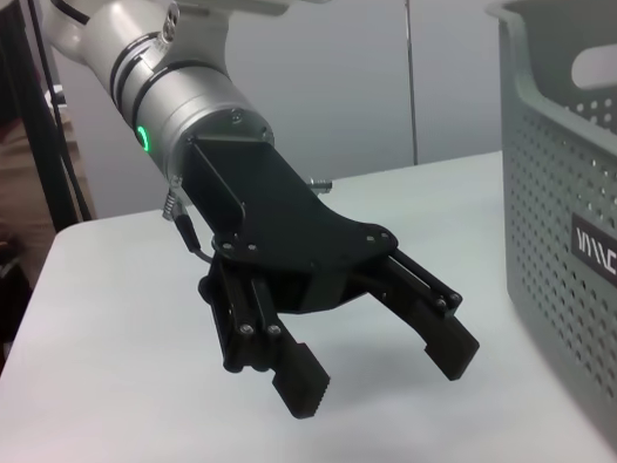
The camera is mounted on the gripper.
what's the gap in depth from pixel (343,326) to pixel (39,109)
Roughly is fine. Answer: 22 inches
Can you tell how far pixel (616,186) is from the camera? Roughly is fine. Answer: 11 inches
Let me know the depth of pixel (449,193). Roughly is fine. Answer: 26 inches
